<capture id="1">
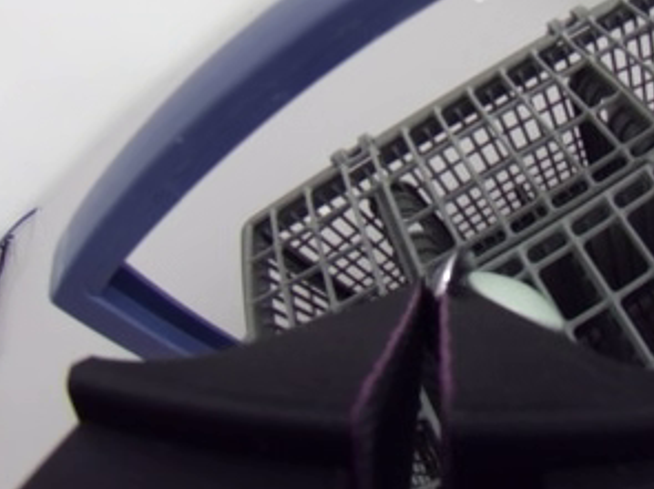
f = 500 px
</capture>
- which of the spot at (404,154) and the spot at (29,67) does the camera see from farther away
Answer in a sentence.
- Given the spot at (404,154) and the spot at (29,67), the farther one from the lens is the spot at (29,67).
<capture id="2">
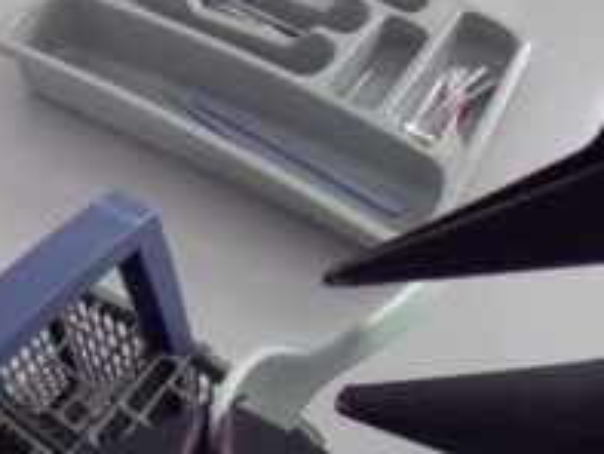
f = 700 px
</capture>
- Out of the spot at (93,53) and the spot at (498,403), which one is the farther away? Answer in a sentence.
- Ranking the spot at (93,53) and the spot at (498,403) by depth, the farther comes out as the spot at (93,53).
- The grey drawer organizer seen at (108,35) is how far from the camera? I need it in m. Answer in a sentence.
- Relative to the camera, the grey drawer organizer seen at (108,35) sits at a depth of 0.532 m.
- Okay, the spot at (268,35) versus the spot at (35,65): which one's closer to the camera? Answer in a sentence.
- Comparing the spot at (268,35) with the spot at (35,65), the nearer to the camera is the spot at (35,65).
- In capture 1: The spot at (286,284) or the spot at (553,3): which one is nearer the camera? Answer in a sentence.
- Comparing how far the spot at (286,284) and the spot at (553,3) are from the camera, the nearer is the spot at (286,284).
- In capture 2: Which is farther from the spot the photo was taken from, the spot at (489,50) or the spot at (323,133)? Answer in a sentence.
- Of the spot at (489,50) and the spot at (323,133), the more distant from the viewpoint is the spot at (489,50).
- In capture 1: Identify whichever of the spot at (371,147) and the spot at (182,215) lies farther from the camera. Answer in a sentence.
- When the spot at (371,147) and the spot at (182,215) are compared by camera distance, the farther is the spot at (182,215).
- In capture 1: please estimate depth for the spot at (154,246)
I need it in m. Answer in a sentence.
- The distance between the lens and the spot at (154,246) is 0.469 m.
